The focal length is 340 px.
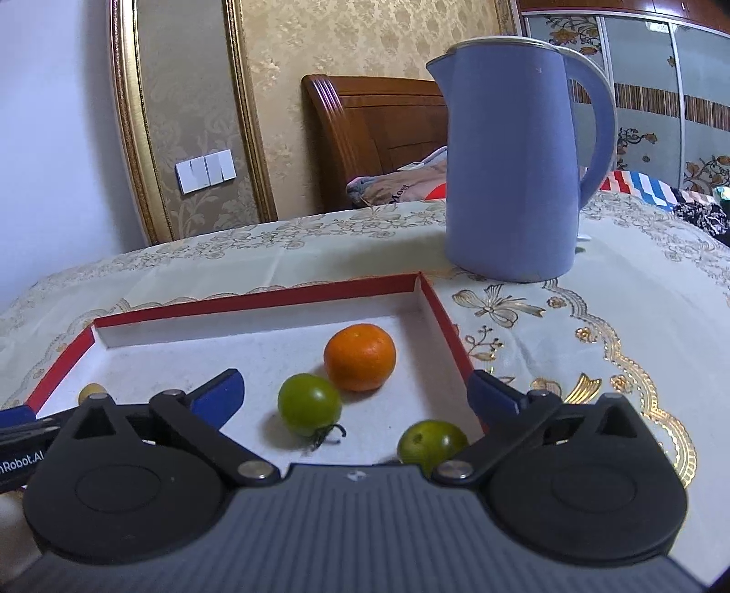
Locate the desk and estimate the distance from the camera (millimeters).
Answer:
[570,329], 221 millimeters

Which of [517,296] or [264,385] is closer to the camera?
[264,385]

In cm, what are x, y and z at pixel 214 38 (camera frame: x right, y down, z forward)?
(-41.9, -74.2, 73.6)

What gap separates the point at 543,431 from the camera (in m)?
0.070

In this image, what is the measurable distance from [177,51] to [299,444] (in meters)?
1.023

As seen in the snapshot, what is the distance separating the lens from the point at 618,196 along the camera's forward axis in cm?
52.5

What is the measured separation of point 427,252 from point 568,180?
178mm

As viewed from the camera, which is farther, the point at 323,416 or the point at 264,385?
the point at 264,385

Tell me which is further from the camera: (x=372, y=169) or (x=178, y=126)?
(x=372, y=169)

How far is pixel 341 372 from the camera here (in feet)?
0.628

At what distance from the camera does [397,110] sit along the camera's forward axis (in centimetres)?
127.7

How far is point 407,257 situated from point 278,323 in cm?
17.0

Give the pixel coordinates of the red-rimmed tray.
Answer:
(254, 299)

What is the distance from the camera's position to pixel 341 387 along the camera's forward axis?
0.197 m

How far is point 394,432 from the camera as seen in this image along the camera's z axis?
0.569ft

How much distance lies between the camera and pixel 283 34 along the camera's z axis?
0.923 meters

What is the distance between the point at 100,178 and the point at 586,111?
11.867 feet

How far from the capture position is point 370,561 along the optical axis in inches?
1.43

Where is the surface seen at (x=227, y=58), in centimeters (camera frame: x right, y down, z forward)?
(-38.3, -68.7, 79.1)
